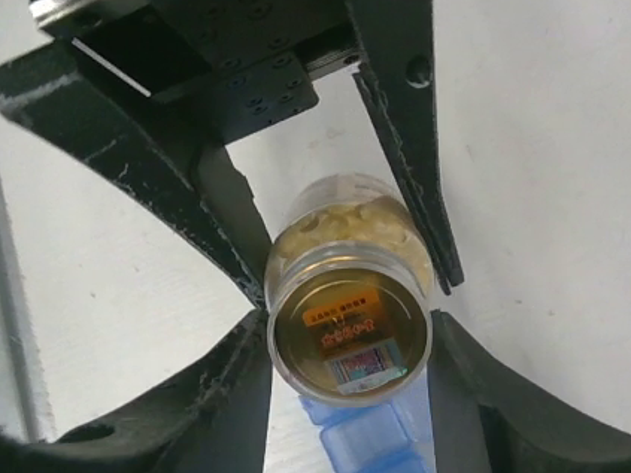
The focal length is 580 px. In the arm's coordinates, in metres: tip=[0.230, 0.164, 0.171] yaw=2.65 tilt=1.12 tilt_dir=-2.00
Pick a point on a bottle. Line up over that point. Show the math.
Bottle: pixel (349, 275)
Going straight down, the gripper lands at: (351, 325)
Error right in the picture ≈ 0.002 m
Error up in the picture ≈ 0.010 m
Picture right, in the arm's axes = (cos(yaw), sin(yaw)) = (cos(2.65), sin(2.65)) = (-0.882, 0.472)
Picture up, in the arm's axes = (-sin(yaw), cos(yaw)) = (-0.472, -0.882)
Move = error right × picture right + error up × picture up = 0.002 × (-0.882, 0.472) + 0.010 × (-0.472, -0.882) = (-0.006, -0.008) m
Goal = tip + move = (0.230, 0.164) + (-0.006, -0.008) = (0.224, 0.156) m
Length of the move = √((-0.006)² + (-0.008)²) = 0.010 m
Lined up already (within 0.02 m)? 0.010 < 0.02, so yes
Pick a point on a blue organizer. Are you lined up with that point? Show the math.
Blue organizer: pixel (379, 446)
Going straight down, the gripper lands at: (351, 325)
Error right in the picture ≈ -0.006 m, ignoring height (the point only appears right of the landing spot because of the viewpoint)
Error up in the picture ≈ -0.041 m
Picture right, in the arm's axes = (cos(yaw), sin(yaw)) = (cos(2.65), sin(2.65)) = (-0.882, 0.472)
Picture up, in the arm's axes = (-sin(yaw), cos(yaw)) = (-0.472, -0.882)
Move = error right × picture right + error up × picture up = -0.006 × (-0.882, 0.472) + (-0.041) × (-0.472, -0.882) = (0.025, 0.033) m
Goal = tip + move = (0.230, 0.164) + (0.025, 0.033) = (0.255, 0.197) m
Length of the move = √(0.025² + 0.033²) = 0.041 m
Lined up (within 0.02 m)? 0.041 ≥ 0.02, so no
